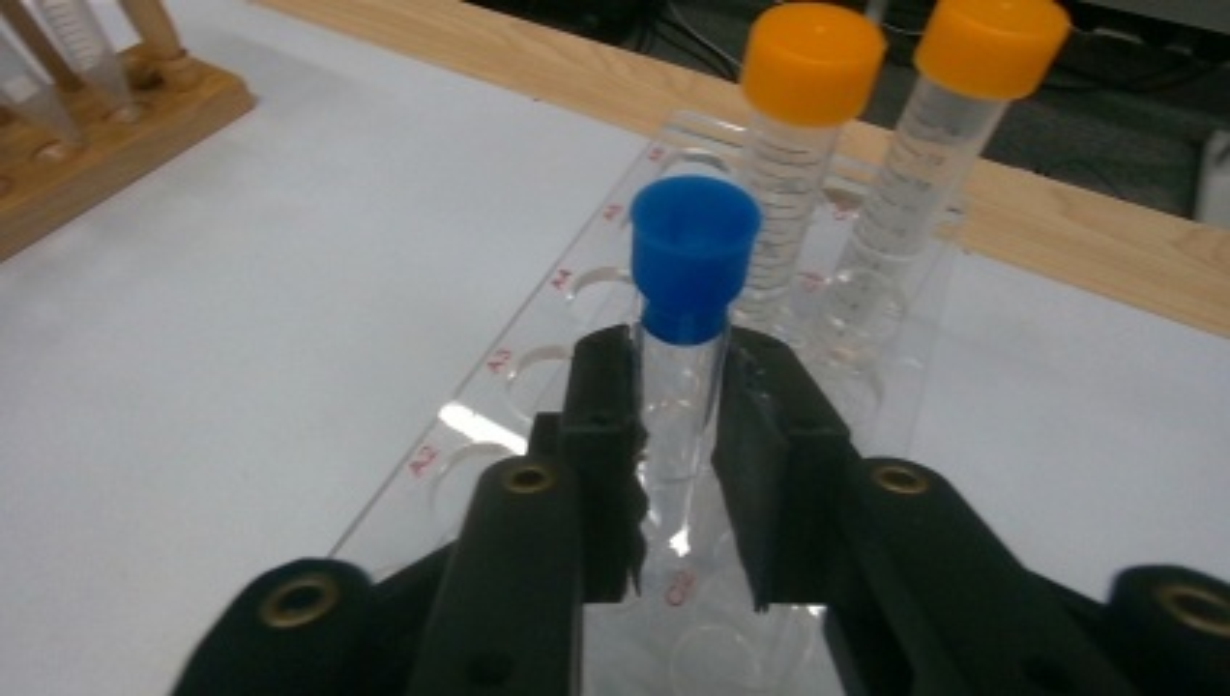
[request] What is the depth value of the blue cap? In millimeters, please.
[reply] 67 millimetres.
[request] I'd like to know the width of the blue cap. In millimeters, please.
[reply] 12 millimetres.
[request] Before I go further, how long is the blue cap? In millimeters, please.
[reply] 19 millimetres.
